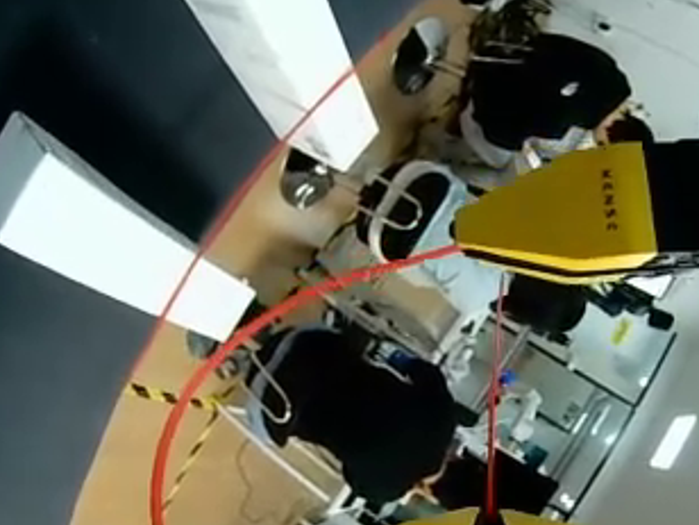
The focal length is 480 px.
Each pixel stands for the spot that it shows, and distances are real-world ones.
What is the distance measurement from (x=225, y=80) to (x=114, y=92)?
124 mm

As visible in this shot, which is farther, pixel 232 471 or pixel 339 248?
pixel 232 471

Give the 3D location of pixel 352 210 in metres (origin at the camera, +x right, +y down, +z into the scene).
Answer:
(0.012, -0.253, 2.343)

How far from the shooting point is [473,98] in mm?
1700

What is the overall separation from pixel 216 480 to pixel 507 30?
9.438ft

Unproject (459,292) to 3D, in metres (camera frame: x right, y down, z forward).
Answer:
(0.322, 0.086, 1.375)

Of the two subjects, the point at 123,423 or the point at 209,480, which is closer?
the point at 123,423

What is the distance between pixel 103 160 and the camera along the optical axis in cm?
38.8

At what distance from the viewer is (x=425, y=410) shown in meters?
1.46

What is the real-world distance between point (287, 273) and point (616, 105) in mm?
1512

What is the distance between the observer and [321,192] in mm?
1994

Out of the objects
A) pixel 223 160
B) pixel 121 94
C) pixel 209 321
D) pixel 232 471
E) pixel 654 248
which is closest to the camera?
pixel 654 248

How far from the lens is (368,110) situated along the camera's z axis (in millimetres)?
471

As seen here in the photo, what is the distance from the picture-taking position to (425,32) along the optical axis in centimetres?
190.5

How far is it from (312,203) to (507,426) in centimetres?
196.3

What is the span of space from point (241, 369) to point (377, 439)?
24.69 inches

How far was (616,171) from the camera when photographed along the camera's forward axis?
0.09 metres

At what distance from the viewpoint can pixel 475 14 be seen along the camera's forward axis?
6.835 ft

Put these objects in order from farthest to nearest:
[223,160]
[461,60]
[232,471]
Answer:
[232,471] > [461,60] > [223,160]

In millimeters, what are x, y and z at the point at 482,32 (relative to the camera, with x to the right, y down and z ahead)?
(595, -1172, 2163)

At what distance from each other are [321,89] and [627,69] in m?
2.91

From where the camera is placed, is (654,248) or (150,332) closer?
(654,248)

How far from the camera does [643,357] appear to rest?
206.38 inches
